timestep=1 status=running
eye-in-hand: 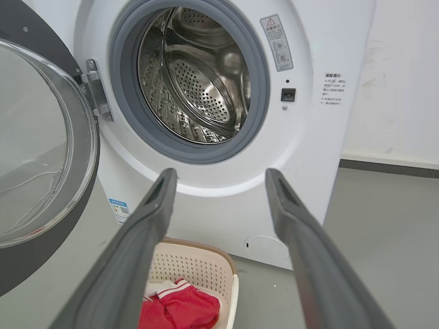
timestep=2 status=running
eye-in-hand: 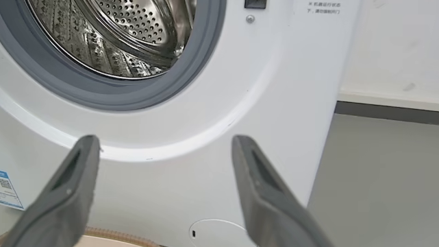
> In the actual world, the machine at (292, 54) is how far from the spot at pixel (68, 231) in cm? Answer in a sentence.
The spot at pixel (68, 231) lies at a distance from the machine at (292, 54) of about 33.3 cm.
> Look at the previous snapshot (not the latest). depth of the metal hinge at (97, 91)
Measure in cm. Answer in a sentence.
Measured from the camera, the metal hinge at (97, 91) is 50.2 cm away.
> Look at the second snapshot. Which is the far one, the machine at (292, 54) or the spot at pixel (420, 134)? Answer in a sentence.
Of the machine at (292, 54) and the spot at pixel (420, 134), the one sitting further away is the spot at pixel (420, 134).
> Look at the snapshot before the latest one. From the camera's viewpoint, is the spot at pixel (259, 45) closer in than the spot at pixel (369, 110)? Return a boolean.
True
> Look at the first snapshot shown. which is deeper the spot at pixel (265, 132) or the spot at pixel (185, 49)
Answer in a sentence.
Between the spot at pixel (265, 132) and the spot at pixel (185, 49), the object deeper in the scene is the spot at pixel (185, 49).
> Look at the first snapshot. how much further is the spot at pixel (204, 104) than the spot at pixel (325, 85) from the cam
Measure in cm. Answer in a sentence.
The front-to-back separation from the spot at pixel (325, 85) back to the spot at pixel (204, 104) is 51.1 cm.
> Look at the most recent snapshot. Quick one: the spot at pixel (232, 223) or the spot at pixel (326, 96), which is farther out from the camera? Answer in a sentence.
Comparing the spot at pixel (232, 223) and the spot at pixel (326, 96), the more distant object is the spot at pixel (232, 223).
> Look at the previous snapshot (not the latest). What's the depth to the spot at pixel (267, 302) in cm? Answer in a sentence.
The distance between the lens and the spot at pixel (267, 302) is 56.3 cm.
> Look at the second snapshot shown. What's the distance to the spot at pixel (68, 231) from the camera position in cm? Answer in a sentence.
The image puts the spot at pixel (68, 231) at a depth of 7.9 cm.
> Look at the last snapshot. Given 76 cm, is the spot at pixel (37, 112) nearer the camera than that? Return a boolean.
True
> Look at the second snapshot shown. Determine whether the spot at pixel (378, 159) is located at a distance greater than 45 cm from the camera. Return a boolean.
True
